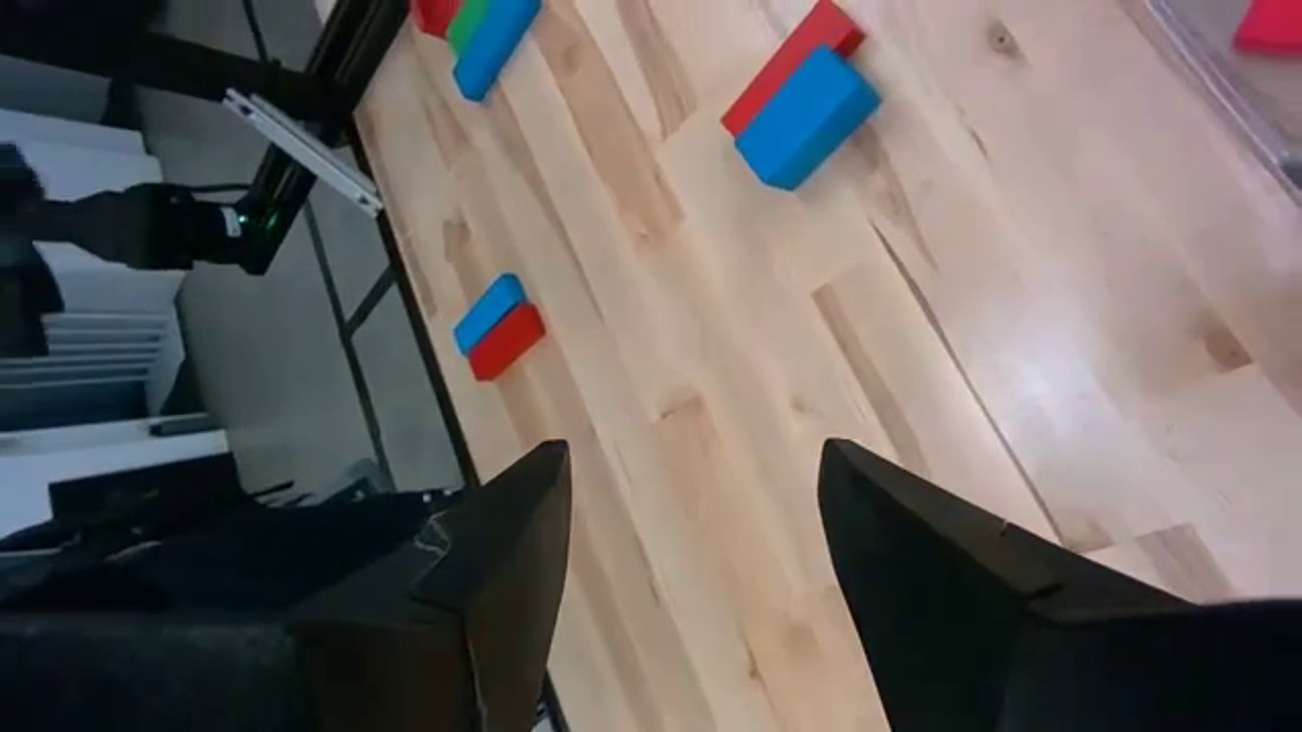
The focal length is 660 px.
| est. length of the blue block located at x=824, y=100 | 0.061 metres |
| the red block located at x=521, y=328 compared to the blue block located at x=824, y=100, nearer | The blue block |
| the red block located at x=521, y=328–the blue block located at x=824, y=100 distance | 0.259 metres |
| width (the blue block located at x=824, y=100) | 0.037 metres |
